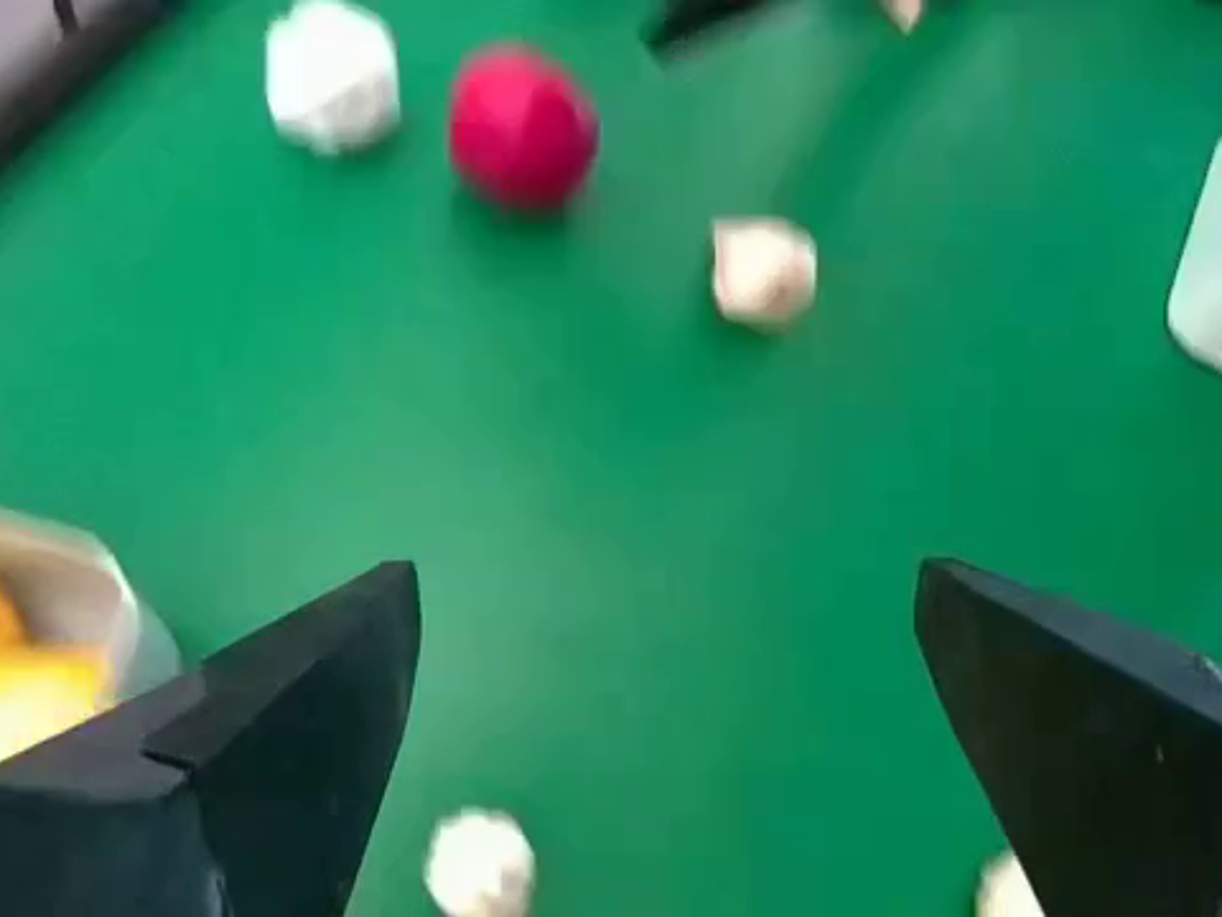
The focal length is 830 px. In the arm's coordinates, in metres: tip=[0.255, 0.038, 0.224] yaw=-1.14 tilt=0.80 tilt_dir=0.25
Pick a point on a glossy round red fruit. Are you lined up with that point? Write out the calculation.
Glossy round red fruit: pixel (523, 126)
Where the gripper would land if lowered vertically: (511, 769)
Error right in the image ~ -0.012 m
Error up in the image ~ 0.253 m
Image right, in the arm's axes = (cos(yaw), sin(yaw)) = (cos(-1.14), sin(-1.14)) = (0.418, -0.909)
Image up, in the arm's axes = (-sin(yaw), cos(yaw)) = (0.909, 0.418)
Move = error right * image right + error up * image up = -0.012 * (0.418, -0.909) + 0.253 * (0.909, 0.418) = (0.225, 0.117) m
Goal = tip + move = (0.255, 0.038) + (0.225, 0.117) = (0.480, 0.155) m
Distance to move = sqrt(0.225**2 + 0.117**2) = 0.254 m
Lined up (within 0.02 m)? 0.254 >= 0.02, so no
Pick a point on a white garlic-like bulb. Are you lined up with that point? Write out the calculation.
White garlic-like bulb: pixel (762, 245)
Where the gripper would land if lowered vertically: (511, 769)
Error right in the image ~ 0.098 m
Error up in the image ~ 0.219 m
Image right, in the arm's axes = (cos(yaw), sin(yaw)) = (cos(-1.14), sin(-1.14)) = (0.418, -0.909)
Image up, in the arm's axes = (-sin(yaw), cos(yaw)) = (0.909, 0.418)
Move = error right * image right + error up * image up = 0.098 * (0.418, -0.909) + 0.219 * (0.909, 0.418) = (0.240, 0.002) m
Goal = tip + move = (0.255, 0.038) + (0.240, 0.002) = (0.495, 0.040) m
Distance to move = sqrt(0.240**2 + 0.002**2) = 0.240 m
Lined up (within 0.02 m)? 0.240 >= 0.02, so no
